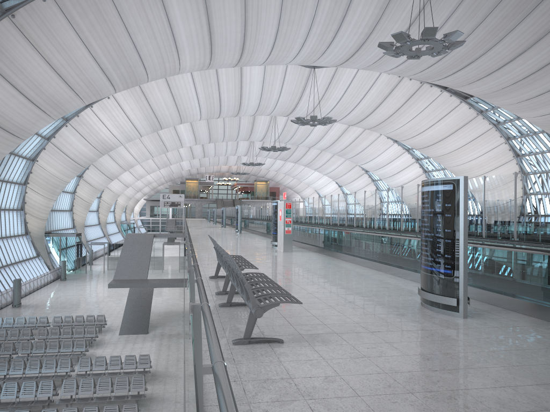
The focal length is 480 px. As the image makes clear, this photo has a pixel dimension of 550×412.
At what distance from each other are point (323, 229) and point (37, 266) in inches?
1382

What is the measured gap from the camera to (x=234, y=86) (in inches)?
1694

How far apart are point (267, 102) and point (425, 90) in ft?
49.0

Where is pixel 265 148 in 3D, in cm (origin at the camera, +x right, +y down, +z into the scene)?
(-114, -693, 5770)

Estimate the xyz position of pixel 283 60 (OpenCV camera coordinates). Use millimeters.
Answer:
(566, -9906, 32357)

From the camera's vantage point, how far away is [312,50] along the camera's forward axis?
30563 mm

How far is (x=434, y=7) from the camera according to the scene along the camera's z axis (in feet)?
87.7

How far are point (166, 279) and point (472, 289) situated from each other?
62.2ft

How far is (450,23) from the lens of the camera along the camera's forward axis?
91.3 feet

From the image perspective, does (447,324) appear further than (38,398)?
No

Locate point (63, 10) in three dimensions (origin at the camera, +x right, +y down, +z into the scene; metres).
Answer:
(-9.91, -9.13, 22.27)

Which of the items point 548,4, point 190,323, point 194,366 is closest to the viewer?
point 194,366

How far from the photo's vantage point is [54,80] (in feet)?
83.1

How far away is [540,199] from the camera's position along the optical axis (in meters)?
8.51

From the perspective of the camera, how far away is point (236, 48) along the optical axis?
28842 mm

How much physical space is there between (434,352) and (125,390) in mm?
13479

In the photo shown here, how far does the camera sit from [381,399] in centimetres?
348

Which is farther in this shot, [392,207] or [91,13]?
[91,13]

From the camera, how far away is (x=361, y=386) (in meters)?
3.75

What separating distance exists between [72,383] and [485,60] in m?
29.5

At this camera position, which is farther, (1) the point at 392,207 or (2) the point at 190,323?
(1) the point at 392,207

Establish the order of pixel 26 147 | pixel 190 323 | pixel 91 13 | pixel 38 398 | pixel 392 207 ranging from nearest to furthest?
pixel 190 323 → pixel 392 207 → pixel 38 398 → pixel 91 13 → pixel 26 147

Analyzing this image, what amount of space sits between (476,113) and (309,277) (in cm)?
4167
